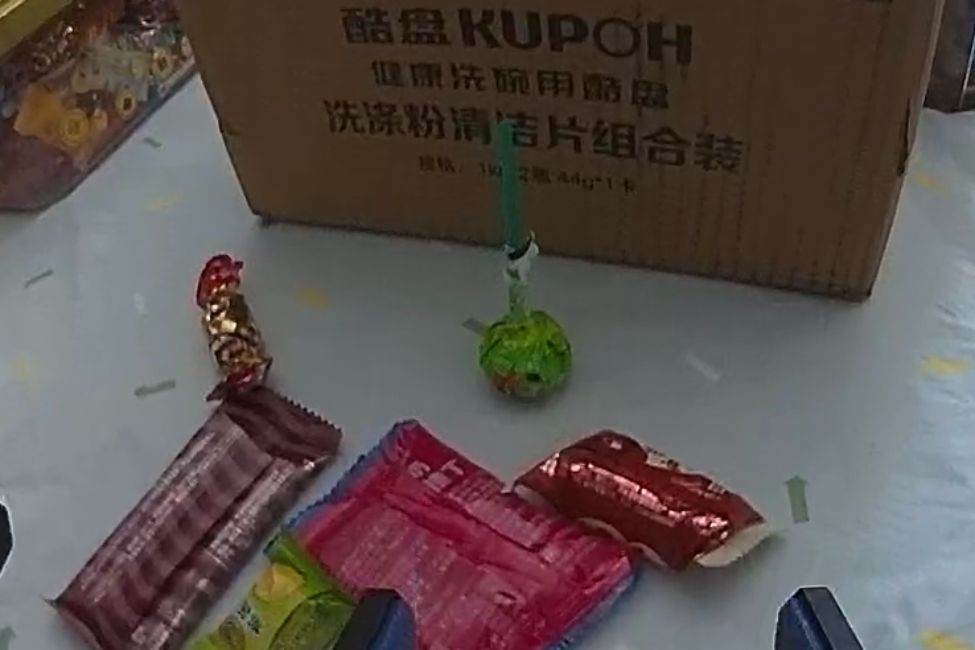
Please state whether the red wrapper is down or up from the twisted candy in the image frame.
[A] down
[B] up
A
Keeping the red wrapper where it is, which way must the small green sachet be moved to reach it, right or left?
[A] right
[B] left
A
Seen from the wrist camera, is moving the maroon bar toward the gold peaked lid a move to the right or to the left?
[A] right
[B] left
B
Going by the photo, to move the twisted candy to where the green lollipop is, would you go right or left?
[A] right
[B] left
A
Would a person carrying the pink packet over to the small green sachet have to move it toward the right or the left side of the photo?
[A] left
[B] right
A
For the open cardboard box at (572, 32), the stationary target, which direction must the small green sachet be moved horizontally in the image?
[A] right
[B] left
A
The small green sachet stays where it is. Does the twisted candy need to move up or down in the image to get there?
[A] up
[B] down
B
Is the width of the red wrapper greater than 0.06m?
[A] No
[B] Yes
A
